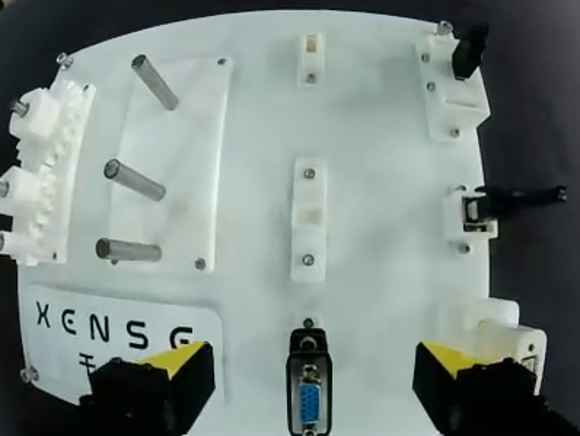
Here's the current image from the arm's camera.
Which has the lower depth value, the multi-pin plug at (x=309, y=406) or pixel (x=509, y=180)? multi-pin plug at (x=309, y=406)
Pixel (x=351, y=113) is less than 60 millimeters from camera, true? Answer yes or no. no
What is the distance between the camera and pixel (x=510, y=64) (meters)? 0.161
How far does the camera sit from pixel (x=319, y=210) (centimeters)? 14.3
